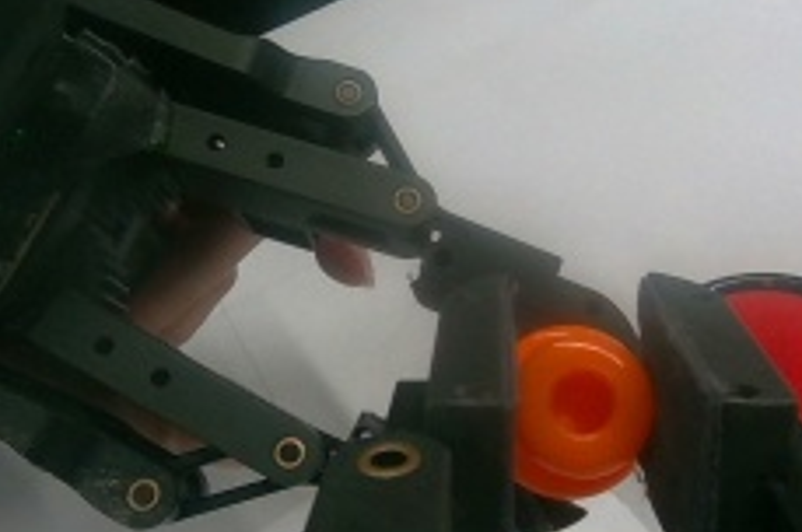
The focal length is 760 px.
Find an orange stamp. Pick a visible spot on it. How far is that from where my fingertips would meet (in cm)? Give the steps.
Where the fingertips would meet: at (570, 341), depth ≈ 11.2 cm
Orange stamp: at (576, 407), depth ≈ 9.4 cm
Ahead = object depth - fingertip depth = 9.4 - 11.2 = -1.8 cm
Right of the fingertips ≈ -0.1 cm
Down from the fingertips ≈ 0.7 cm
Straight-line distance = √(ahead² + right² + down²) = √((-1.8)² + (-0.1)² + 0.7²) = 1.9 cm
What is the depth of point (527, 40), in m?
0.39
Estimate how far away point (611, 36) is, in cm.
37.6
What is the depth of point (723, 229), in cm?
26.0
